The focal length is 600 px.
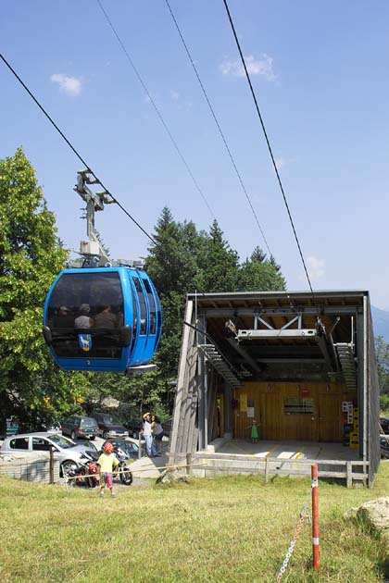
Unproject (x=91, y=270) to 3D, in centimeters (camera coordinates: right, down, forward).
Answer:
(-160, -32, 924)

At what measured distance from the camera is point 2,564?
725 cm

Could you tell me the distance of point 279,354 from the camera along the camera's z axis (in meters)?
27.7

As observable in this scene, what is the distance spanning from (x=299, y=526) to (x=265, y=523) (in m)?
2.11

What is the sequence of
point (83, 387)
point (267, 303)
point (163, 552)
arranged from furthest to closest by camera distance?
1. point (83, 387)
2. point (267, 303)
3. point (163, 552)

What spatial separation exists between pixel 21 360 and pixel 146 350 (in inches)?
588

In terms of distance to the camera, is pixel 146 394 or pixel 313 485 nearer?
pixel 313 485

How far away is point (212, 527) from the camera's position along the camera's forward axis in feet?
28.1

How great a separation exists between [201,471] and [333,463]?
4.46m

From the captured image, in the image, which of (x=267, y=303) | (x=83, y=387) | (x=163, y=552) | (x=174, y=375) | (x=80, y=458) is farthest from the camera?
(x=174, y=375)

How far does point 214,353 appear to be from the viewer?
22.7m

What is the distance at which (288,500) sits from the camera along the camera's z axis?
13.2 metres

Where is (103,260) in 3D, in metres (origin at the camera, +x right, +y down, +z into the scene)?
(-1.53, -0.52, 10.01)

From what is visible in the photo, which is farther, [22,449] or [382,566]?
[22,449]

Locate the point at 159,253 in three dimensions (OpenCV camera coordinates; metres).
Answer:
(-3.09, -3.43, 53.19)

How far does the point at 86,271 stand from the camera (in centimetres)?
926

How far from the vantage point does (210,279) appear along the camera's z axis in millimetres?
52188

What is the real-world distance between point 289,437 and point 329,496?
13.3m

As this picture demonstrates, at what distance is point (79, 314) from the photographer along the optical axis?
30.0 feet

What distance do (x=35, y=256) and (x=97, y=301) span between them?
17.3 meters

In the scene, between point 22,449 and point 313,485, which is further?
point 22,449

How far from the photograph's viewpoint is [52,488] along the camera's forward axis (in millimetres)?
13859

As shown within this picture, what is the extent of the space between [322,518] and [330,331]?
14.3 metres
